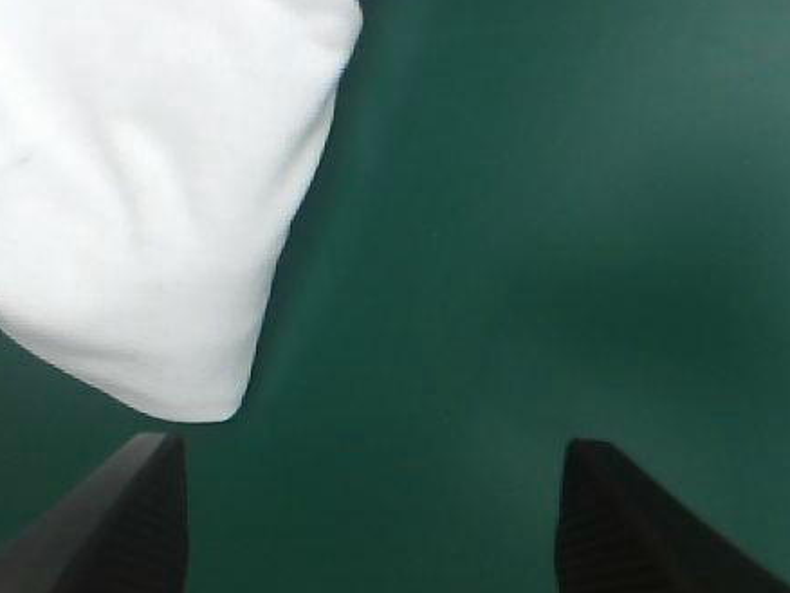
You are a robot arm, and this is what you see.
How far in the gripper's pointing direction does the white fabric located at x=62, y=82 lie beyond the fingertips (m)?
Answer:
0.123
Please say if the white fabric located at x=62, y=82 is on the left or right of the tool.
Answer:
left
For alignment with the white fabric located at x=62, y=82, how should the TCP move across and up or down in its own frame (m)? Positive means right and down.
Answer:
-0.077, -0.037
